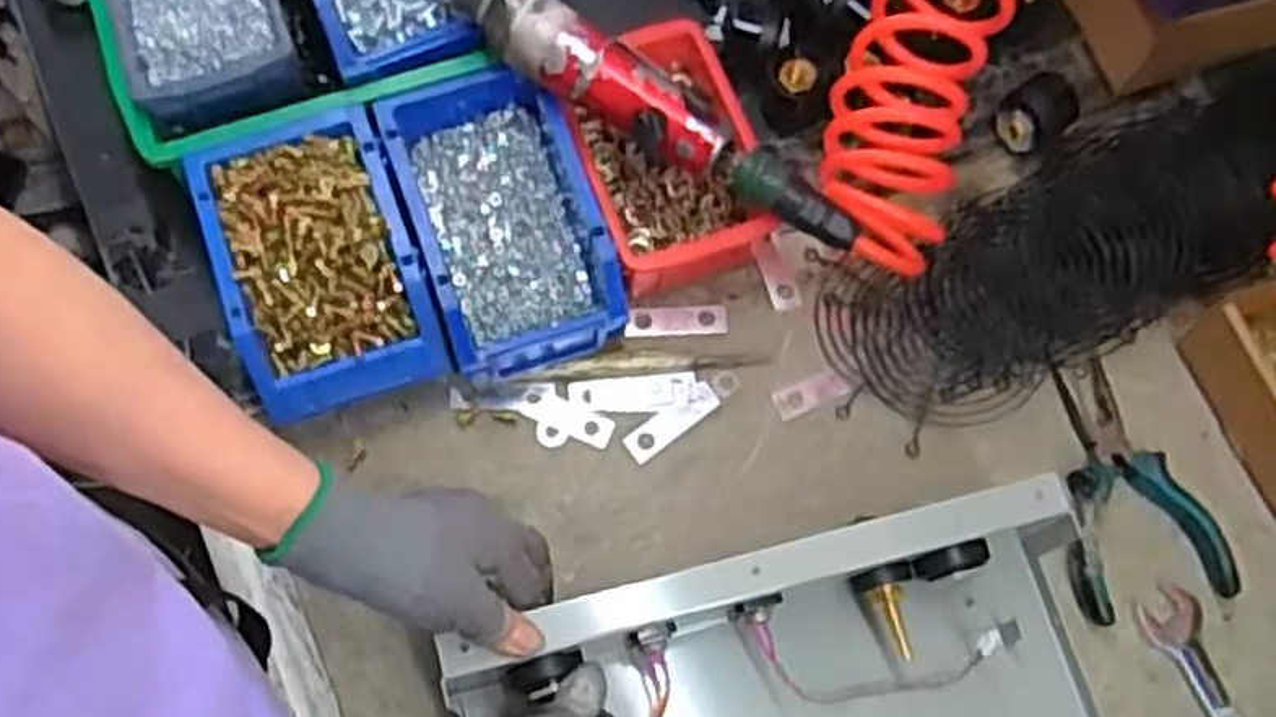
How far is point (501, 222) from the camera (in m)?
0.592
